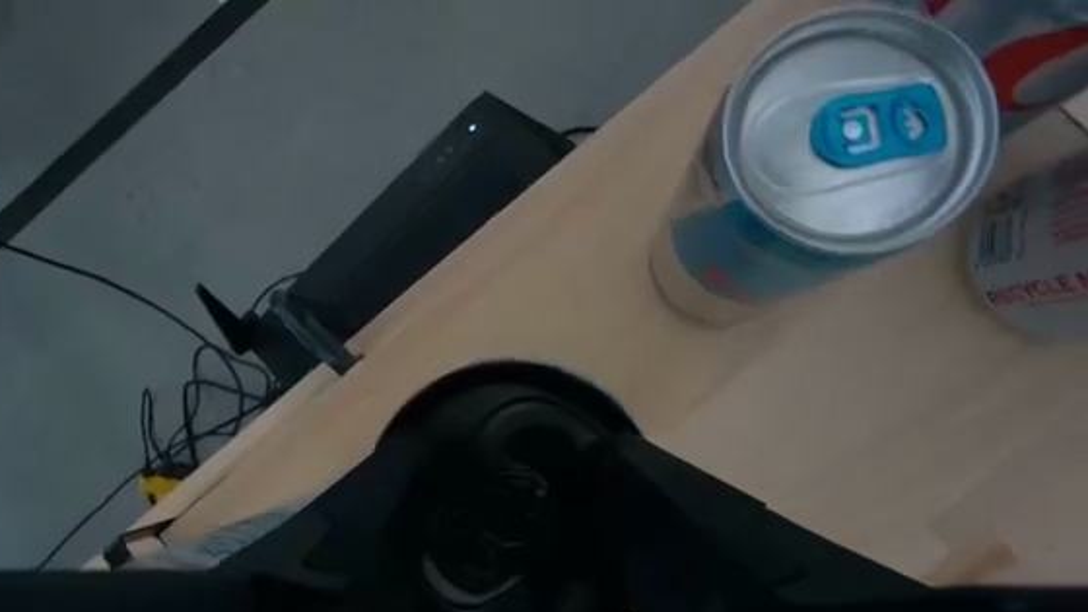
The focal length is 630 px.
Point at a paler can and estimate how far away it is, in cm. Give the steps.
Location: (846, 162)
Edge pixels: (764, 50), (860, 267)
Apparent size = √((860 - 764)² + (267 - 50)²) = 237 px
Real size ≈ 5.0 cm
Distance from the camera = focal length × real size / apparent size = 630 × 5.0 / 237 = 13.3 cm
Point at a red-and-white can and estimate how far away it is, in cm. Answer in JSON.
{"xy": [1026, 35], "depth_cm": 15.2}
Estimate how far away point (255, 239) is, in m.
1.31
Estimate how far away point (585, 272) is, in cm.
26.2
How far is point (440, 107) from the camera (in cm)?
126.8
